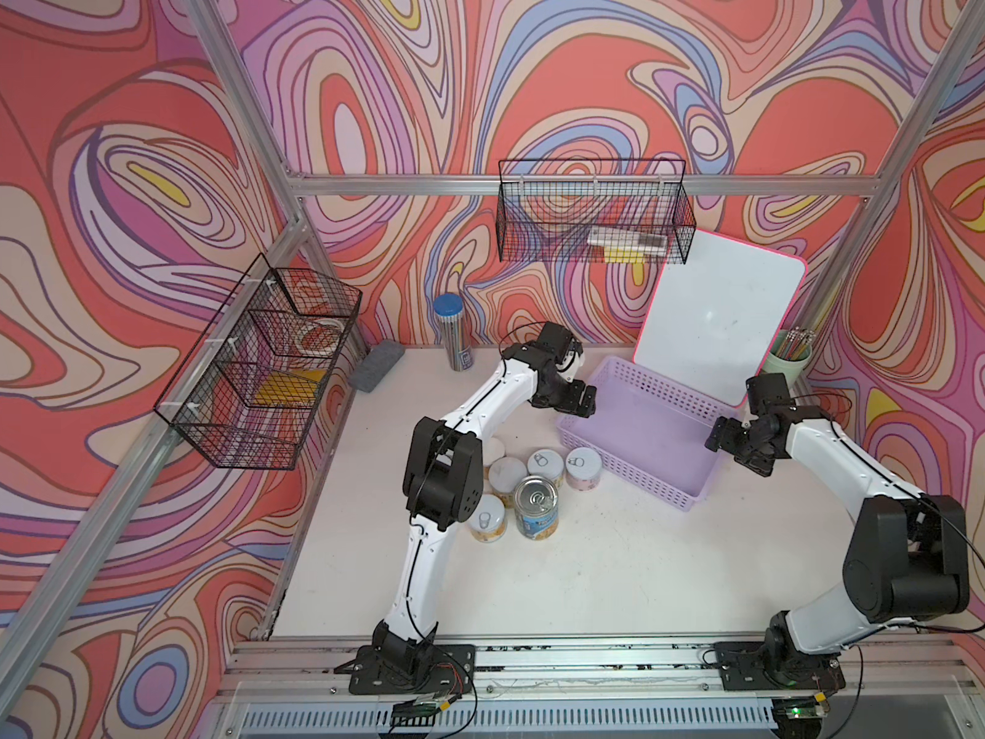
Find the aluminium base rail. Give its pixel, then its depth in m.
(517, 691), 0.734 m
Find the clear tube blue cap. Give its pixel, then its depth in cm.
(449, 311), 103.0 cm
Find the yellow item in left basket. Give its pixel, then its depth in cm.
(288, 387), 72.6 cm
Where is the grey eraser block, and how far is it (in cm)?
(373, 369), 115.0 cm
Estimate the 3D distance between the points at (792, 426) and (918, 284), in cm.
45.4
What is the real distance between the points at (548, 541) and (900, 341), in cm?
78.6
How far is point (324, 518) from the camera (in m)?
0.951
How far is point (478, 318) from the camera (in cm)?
120.2
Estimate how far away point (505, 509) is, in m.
0.868
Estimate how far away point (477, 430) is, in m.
0.594
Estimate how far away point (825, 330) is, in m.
1.131
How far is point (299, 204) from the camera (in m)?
0.915
